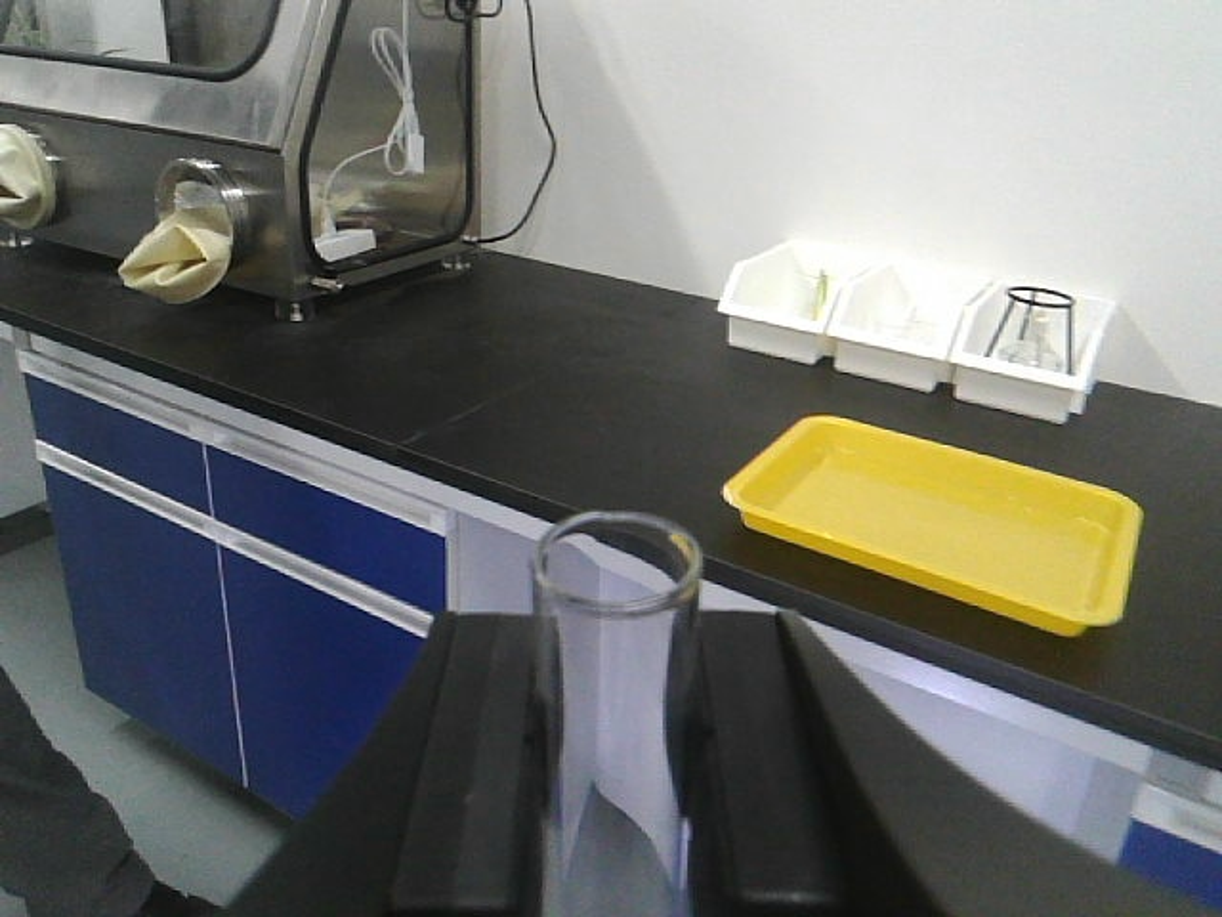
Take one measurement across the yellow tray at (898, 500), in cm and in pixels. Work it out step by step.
Actual size ≈ 33.6 cm
Opposite edges: (761, 454), (1128, 577)
Size in pixels = √((1128 − 761)² + (577 − 454)²) = 387 px
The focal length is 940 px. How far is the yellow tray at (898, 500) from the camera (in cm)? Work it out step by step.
Depth = focal length × actual size ÷ size in pixels = 940 × 33.6 ÷ 387 = 81.6 cm
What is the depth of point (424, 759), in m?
0.092
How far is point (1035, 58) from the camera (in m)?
1.250
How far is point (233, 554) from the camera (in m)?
1.292
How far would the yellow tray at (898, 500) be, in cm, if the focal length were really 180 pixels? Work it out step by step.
Depth = focal length × actual size ÷ size in pixels = 180 × 33.6 ÷ 387 = 15.6 cm
